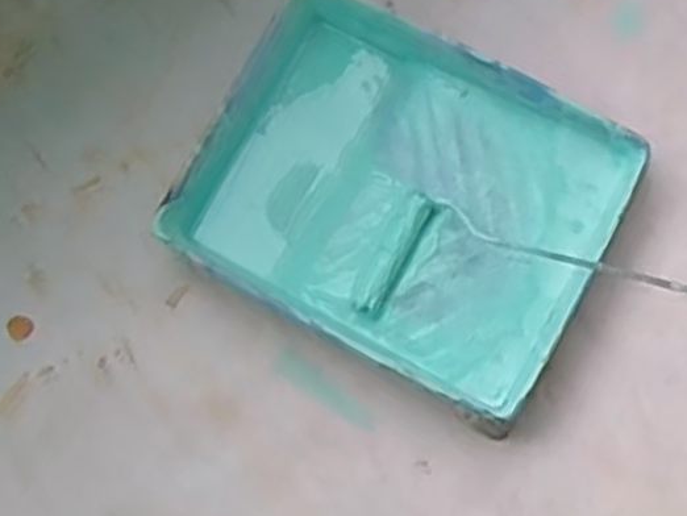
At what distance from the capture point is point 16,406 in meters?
0.842

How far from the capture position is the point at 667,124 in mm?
846

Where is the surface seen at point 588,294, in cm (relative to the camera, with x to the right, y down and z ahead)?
(20.7, 3.0, 81.1)

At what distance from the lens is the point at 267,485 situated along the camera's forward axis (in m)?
0.827

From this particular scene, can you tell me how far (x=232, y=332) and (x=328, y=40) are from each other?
0.888ft

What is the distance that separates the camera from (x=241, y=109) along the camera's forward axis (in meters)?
0.831

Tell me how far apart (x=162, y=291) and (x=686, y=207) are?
46.0 cm

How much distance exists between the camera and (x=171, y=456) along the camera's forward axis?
0.834 m

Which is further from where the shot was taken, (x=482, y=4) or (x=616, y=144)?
(x=482, y=4)

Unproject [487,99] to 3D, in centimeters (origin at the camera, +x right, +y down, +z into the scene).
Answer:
(12.5, -13.7, 83.3)

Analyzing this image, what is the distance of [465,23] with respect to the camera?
2.871ft

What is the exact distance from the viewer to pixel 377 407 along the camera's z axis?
831 millimetres

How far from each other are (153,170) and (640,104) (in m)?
0.439

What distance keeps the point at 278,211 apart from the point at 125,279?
15.1 centimetres

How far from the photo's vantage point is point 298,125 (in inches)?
33.26

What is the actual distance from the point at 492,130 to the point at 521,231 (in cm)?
9.5

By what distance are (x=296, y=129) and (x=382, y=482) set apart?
31.1cm

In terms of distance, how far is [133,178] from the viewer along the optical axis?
877 mm

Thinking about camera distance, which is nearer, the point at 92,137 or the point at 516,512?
the point at 516,512

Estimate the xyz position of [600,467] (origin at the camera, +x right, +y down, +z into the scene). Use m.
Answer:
(0.212, 0.173, 0.797)
